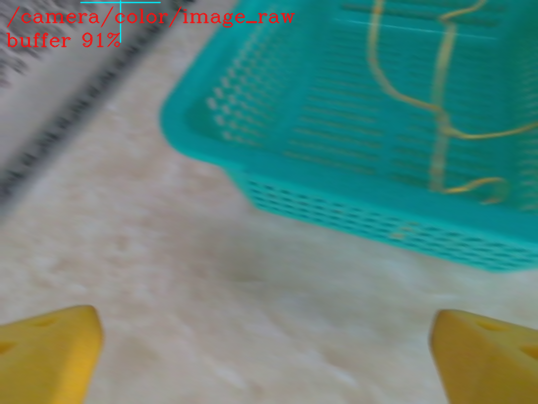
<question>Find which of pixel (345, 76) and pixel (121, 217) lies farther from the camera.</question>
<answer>pixel (345, 76)</answer>
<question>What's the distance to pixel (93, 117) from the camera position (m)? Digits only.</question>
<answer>0.34</answer>
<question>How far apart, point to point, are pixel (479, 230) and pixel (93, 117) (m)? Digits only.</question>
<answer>0.35</answer>
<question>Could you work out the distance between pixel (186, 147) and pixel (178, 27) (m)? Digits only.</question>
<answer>0.34</answer>
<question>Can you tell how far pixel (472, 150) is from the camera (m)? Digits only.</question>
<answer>0.28</answer>
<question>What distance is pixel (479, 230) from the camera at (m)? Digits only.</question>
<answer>0.13</answer>
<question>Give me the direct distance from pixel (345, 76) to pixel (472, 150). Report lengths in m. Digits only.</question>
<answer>0.14</answer>
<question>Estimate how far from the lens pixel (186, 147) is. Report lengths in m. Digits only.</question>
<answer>0.17</answer>
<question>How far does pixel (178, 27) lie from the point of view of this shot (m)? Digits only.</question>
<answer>0.43</answer>
